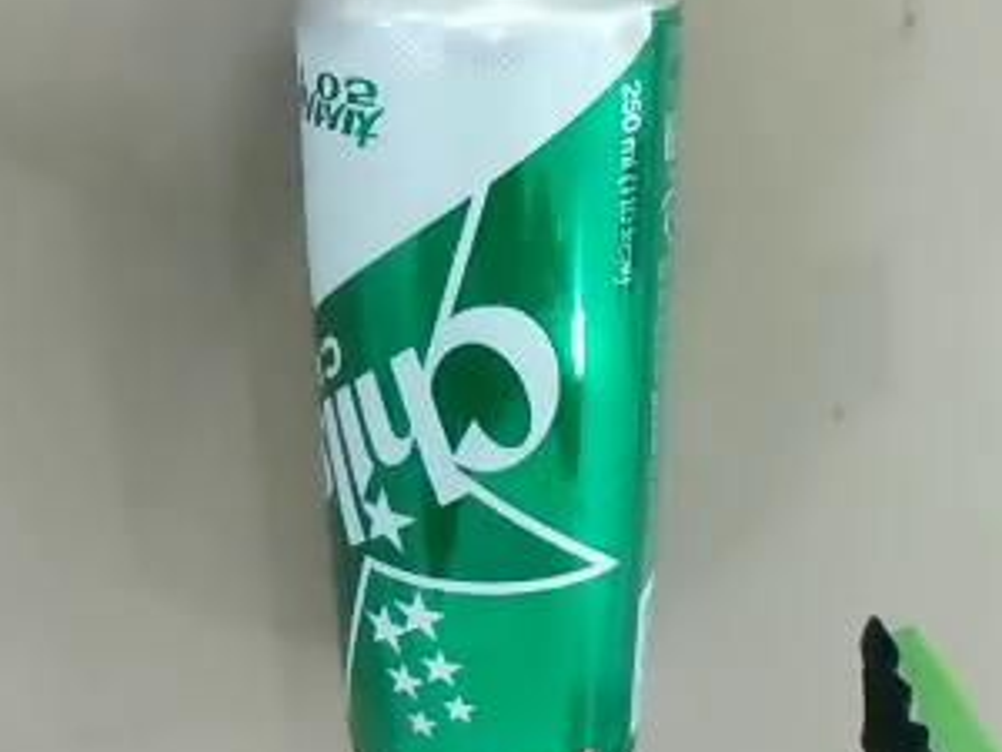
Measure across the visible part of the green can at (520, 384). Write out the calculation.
Real size ~ 4.6 cm
Edges: (322, 384), (659, 384)
Apparent size = 659 - 322 = 337 px
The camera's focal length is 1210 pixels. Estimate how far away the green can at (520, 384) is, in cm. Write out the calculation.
Depth = focal length * real size / apparent size = 1210 * 4.6 / 337 = 16.5 cm
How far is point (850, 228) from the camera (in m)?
0.205
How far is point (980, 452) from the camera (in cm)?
23.0
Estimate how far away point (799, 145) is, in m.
0.197
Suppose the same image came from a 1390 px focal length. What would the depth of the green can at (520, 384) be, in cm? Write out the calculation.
Depth = focal length * real size / apparent size = 1390 * 4.6 / 337 = 19.0 cm
